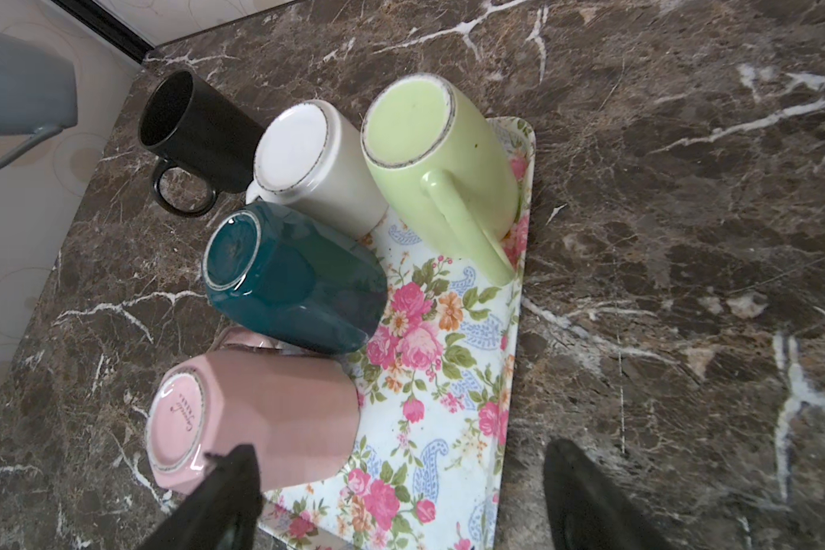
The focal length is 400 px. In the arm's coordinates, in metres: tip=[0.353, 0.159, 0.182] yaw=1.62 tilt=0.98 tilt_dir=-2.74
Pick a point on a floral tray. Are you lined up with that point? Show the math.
Floral tray: pixel (394, 524)
Spot straight below the gripper: (534, 443)
Offset right in the image ≈ -0.091 m
Offset up in the image ≈ -0.043 m
Image right, in the arm's axes = (cos(yaw), sin(yaw)) = (cos(1.62), sin(1.62)) = (-0.049, 0.999)
Image up, in the arm's axes = (-sin(yaw), cos(yaw)) = (-0.999, -0.049)
Move = offset right × image right + offset up × image up = -0.091 × (-0.049, 0.999) + (-0.043) × (-0.999, -0.049) = (0.047, -0.089) m
Goal = tip + move = (0.353, 0.159) + (0.047, -0.089) = (0.400, 0.070) m
Distance to move = √(0.047² + (-0.089)²) = 0.101 m
Lined up (within 0.02 m)? 0.101 ≥ 0.02, so no
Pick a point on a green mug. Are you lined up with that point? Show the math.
Green mug: pixel (437, 162)
Spot straight below the gripper: (534, 443)
Offset right in the image ≈ -0.011 m
Offset up in the image ≈ 0.124 m
Image right, in the arm's axes = (cos(yaw), sin(yaw)) = (cos(1.62), sin(1.62)) = (-0.049, 0.999)
Image up, in the arm's axes = (-sin(yaw), cos(yaw)) = (-0.999, -0.049)
Move = offset right × image right + offset up × image up = -0.011 × (-0.049, 0.999) + 0.124 × (-0.999, -0.049) = (-0.123, -0.017) m
Goal = tip + move = (0.353, 0.159) + (-0.123, -0.017) = (0.230, 0.142) m
Distance to move = √((-0.123)² + (-0.017)²) = 0.124 m
Lined up (within 0.02 m)? 0.124 ≥ 0.02, so no
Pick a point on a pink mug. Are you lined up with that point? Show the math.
Pink mug: pixel (256, 396)
Spot straight below the gripper: (534, 443)
Offset right in the image ≈ -0.126 m
Offset up in the image ≈ 0.024 m
Image right, in the arm's axes = (cos(yaw), sin(yaw)) = (cos(1.62), sin(1.62)) = (-0.049, 0.999)
Image up, in the arm's axes = (-sin(yaw), cos(yaw)) = (-0.999, -0.049)
Move = offset right × image right + offset up × image up = -0.126 × (-0.049, 0.999) + 0.024 × (-0.999, -0.049) = (-0.018, -0.127) m
Goal = tip + move = (0.353, 0.159) + (-0.018, -0.127) = (0.335, 0.032) m
Distance to move = √((-0.018)² + (-0.127)²) = 0.128 m
Lined up (within 0.02 m)? 0.128 ≥ 0.02, so no
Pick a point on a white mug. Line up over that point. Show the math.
White mug: pixel (311, 169)
Spot straight below the gripper: (534, 443)
Offset right in the image ≈ -0.108 m
Offset up in the image ≈ 0.159 m
Image right, in the arm's axes = (cos(yaw), sin(yaw)) = (cos(1.62), sin(1.62)) = (-0.049, 0.999)
Image up, in the arm's axes = (-sin(yaw), cos(yaw)) = (-0.999, -0.049)
Move = offset right × image right + offset up × image up = -0.108 × (-0.049, 0.999) + 0.159 × (-0.999, -0.049) = (-0.154, -0.116) m
Goal = tip + move = (0.353, 0.159) + (-0.154, -0.116) = (0.199, 0.043) m
Distance to move = √((-0.154)² + (-0.116)²) = 0.193 m
Lined up before moving (within 0.02 m)? 0.193 ≥ 0.02, so no
